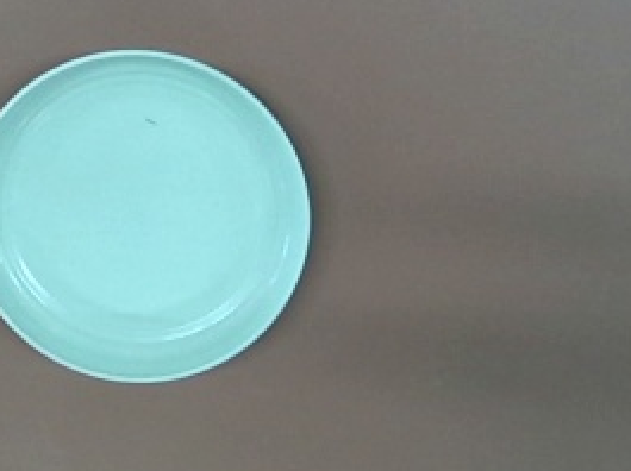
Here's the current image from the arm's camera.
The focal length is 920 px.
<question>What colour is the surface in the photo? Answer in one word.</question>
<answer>Brown</answer>
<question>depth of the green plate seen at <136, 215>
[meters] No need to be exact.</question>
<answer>0.54 metres</answer>
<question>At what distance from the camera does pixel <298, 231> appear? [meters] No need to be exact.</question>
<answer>0.53 metres</answer>
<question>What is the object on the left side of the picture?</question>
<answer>It is a round, light blue-green plate.</answer>
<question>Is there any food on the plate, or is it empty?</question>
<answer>The plate is empty, apart from a tiny dark mark.</answer>
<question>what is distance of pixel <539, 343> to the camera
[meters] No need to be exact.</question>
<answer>0.59 metres</answer>
